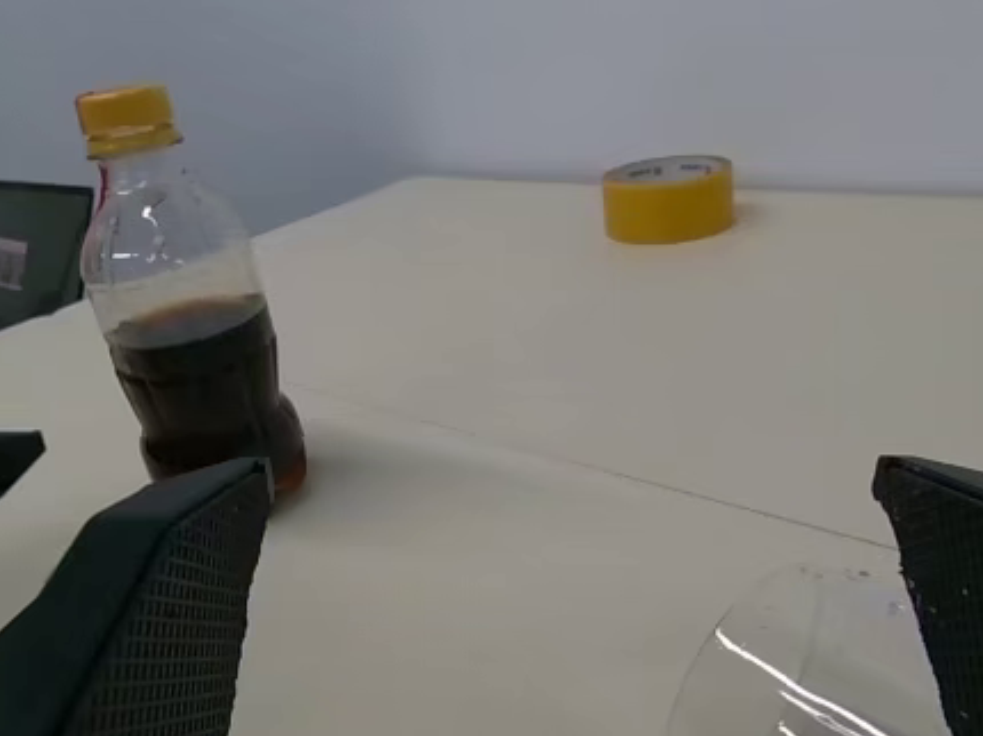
If we moved the dark brown drink instead of the camera, which way sideways would it need to go to be horizontally centred in the photo?
A) right B) left
A)

What is the camera-frame offset (left/right, up/down, forward/back) of the yellow cap at (124, 120) relative to the dark brown drink at (190, 360)?
A) right 20mm, down 82mm and back 9mm B) left 20mm, up 82mm and back 9mm C) left 20mm, down 82mm and back 9mm D) right 20mm, up 82mm and back 9mm
B)

In the displayed image, does the yellow cap at (124, 120) lie down or up relative to the bottle?
A) down B) up
B)

